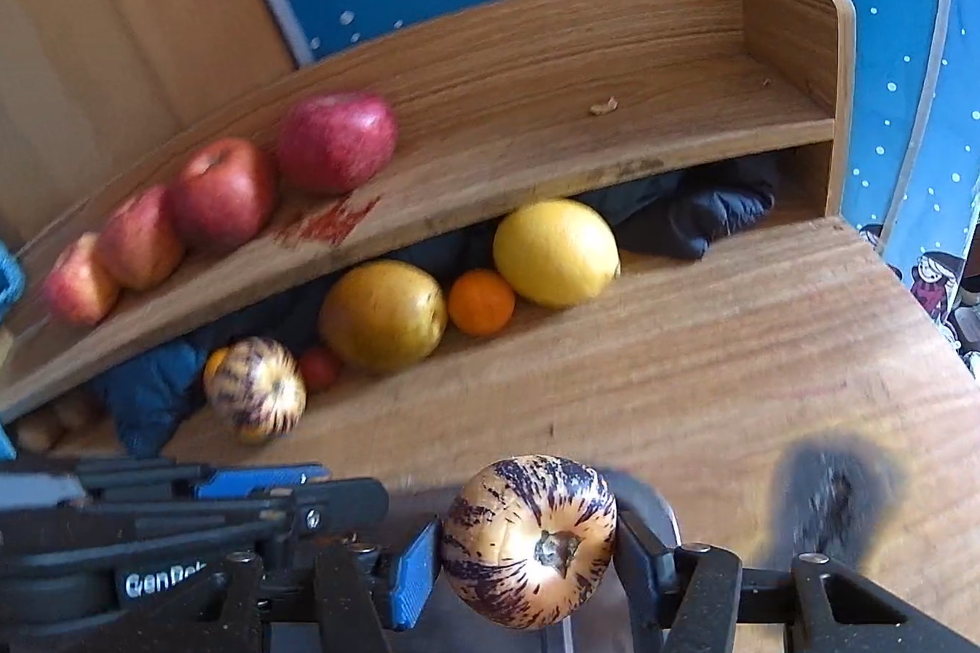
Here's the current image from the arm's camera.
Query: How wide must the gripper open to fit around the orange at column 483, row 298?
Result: About 0.034 meters.
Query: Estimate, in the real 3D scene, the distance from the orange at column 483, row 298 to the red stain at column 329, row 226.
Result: About 0.095 meters.
